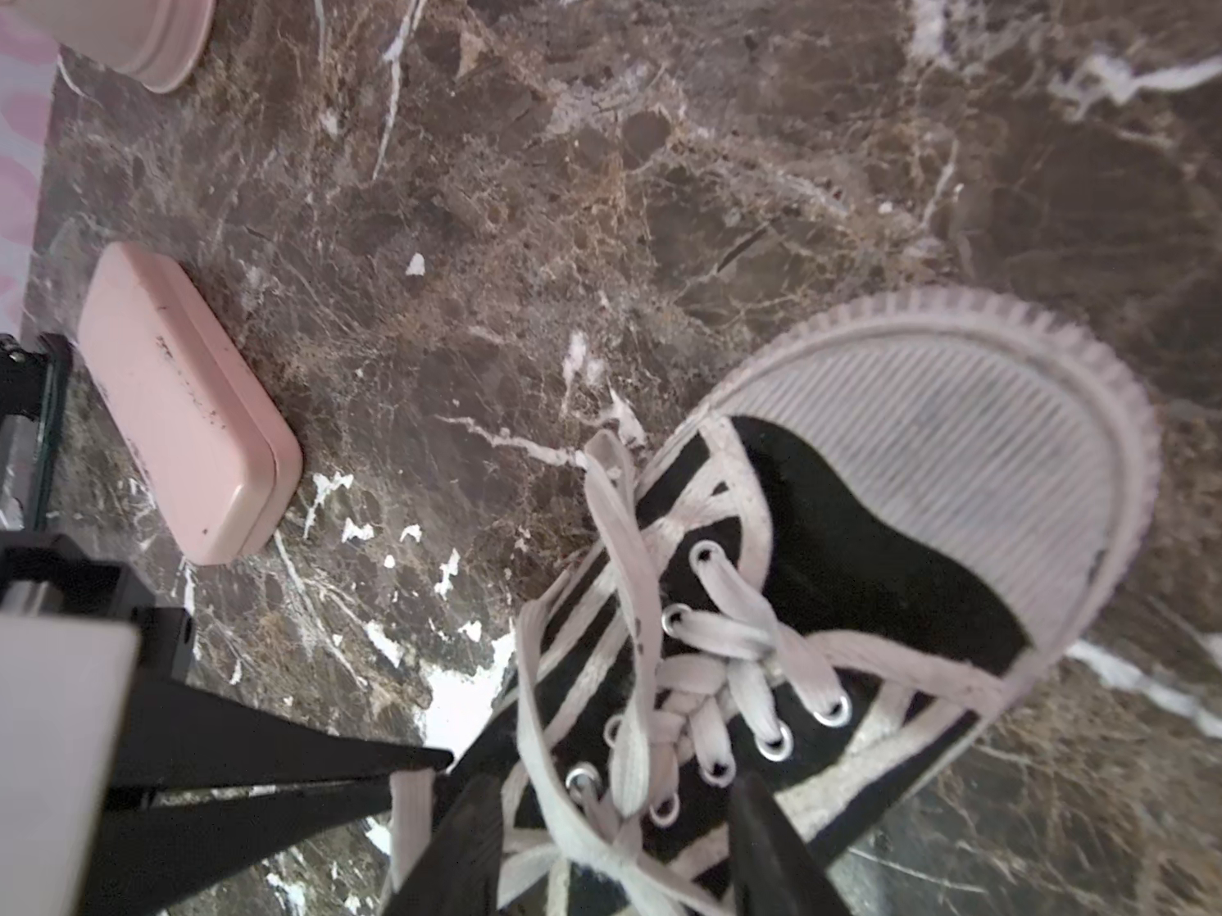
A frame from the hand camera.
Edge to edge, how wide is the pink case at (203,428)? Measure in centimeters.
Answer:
Roughly 7.3 cm.
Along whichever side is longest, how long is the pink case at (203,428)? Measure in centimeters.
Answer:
Roughly 16.4 cm.
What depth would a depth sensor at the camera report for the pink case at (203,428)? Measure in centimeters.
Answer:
Roughly 24.6 cm.
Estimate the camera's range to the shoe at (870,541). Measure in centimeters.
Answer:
Roughly 11.5 cm.
